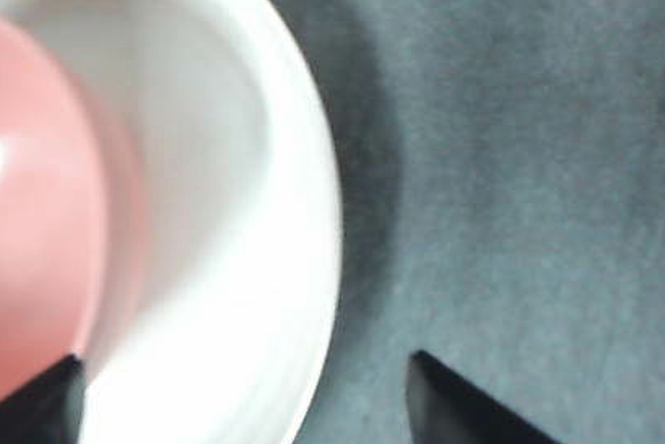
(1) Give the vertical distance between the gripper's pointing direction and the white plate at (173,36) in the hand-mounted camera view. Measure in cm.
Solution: Up 3.9 cm
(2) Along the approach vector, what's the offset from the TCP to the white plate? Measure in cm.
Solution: Roughly 11.7 cm
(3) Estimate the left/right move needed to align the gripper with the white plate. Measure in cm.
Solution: Left 2.1 cm
